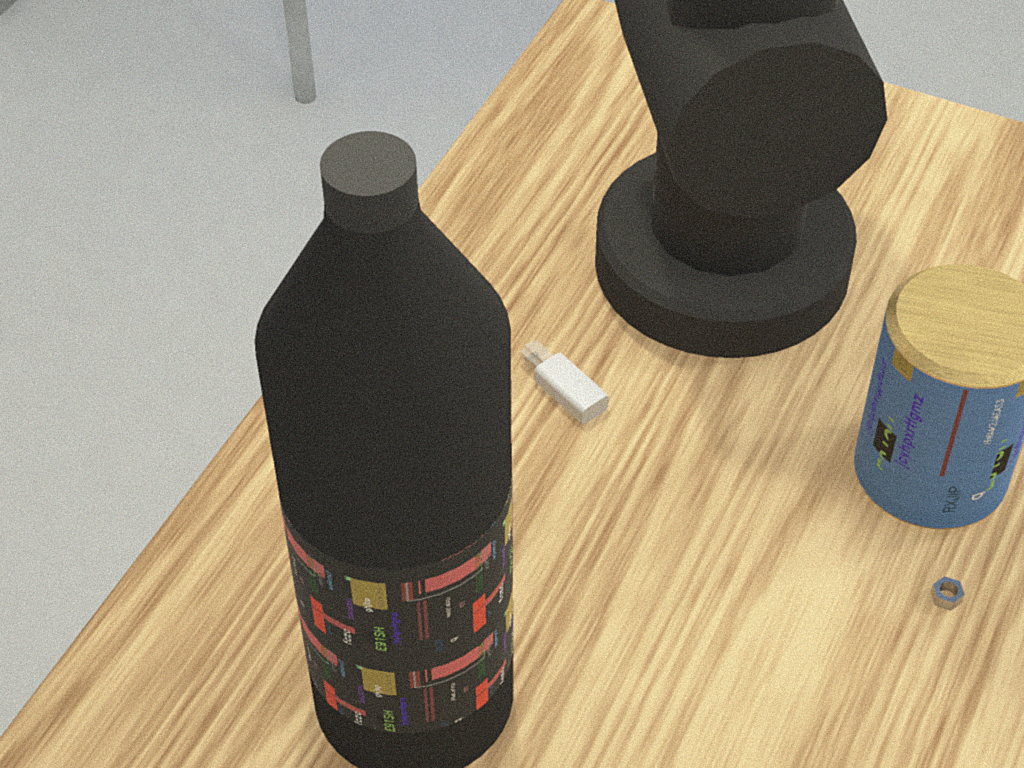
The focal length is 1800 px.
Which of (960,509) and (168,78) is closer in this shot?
(960,509)

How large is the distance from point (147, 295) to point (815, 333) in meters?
1.31

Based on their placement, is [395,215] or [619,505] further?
[619,505]

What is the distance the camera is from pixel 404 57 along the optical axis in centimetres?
237.9

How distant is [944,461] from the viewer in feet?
2.65

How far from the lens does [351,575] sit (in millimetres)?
653

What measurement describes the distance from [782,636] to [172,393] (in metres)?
1.29

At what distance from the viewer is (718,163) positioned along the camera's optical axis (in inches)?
32.54

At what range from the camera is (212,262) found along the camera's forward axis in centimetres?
212.9

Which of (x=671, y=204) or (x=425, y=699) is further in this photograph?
(x=671, y=204)

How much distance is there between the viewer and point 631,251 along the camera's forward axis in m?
0.92

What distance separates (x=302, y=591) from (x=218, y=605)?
143mm

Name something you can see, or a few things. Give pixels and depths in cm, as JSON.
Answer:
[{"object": "can", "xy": [945, 398], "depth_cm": 77.7}, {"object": "nut", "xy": [950, 587], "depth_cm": 82.4}]

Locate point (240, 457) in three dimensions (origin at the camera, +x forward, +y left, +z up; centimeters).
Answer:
(88.0, 13.3, -3.6)

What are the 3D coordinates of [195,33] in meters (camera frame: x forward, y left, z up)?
(2.415, 0.426, 0.471)

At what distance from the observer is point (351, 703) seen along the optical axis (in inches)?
28.60

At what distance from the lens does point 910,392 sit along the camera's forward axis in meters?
0.79

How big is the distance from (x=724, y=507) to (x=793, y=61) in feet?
0.70
